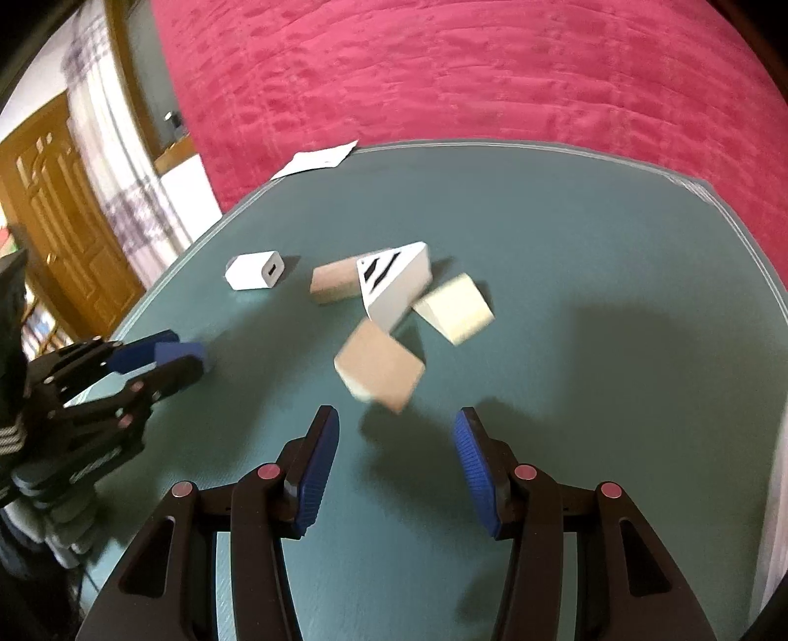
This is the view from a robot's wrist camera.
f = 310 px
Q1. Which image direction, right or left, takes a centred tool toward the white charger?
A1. left

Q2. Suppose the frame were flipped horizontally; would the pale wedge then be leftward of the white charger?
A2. yes

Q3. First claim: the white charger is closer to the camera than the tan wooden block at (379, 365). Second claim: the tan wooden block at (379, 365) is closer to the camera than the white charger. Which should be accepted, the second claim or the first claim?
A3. the second claim

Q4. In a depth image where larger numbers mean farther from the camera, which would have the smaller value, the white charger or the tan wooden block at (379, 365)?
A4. the tan wooden block

